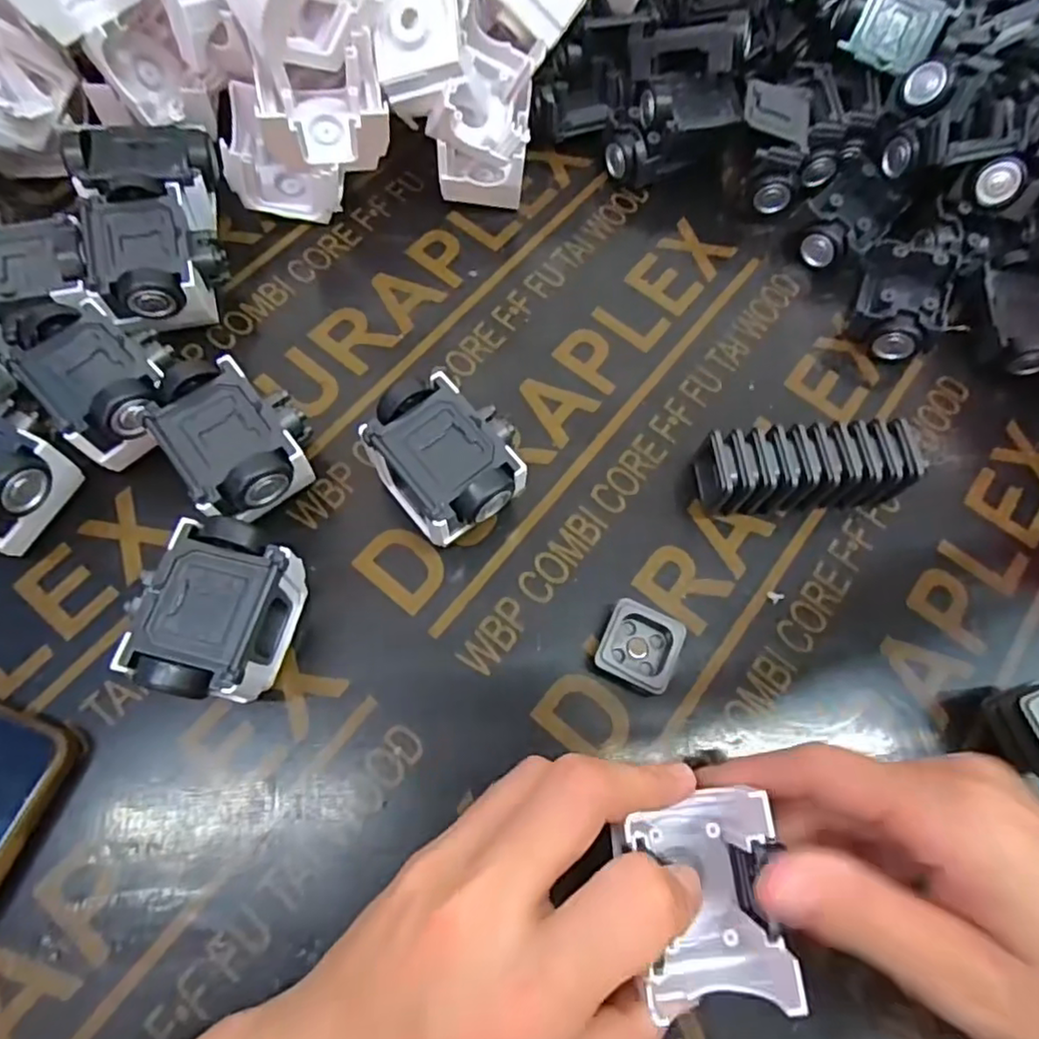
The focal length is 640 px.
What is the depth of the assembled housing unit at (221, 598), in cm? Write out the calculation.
Edge pixels: (243, 523), (178, 696)
Actual size ≈ 6.9 cm
Apparent size = √((243 - 178)² + (696 - 523)²) = 185 px
Depth = focal length × actual size / apparent size = 640 × 6.9 / 185 = 23.9 cm
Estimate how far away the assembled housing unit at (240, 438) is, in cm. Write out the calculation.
Edge pixels: (217, 359), (302, 490)
Actual size ≈ 6.5 cm
Apparent size = √((302 - 217)² + (490 - 359)²) = 156 px
Depth = focal length × actual size / apparent size = 640 × 6.5 / 156 = 26.7 cm
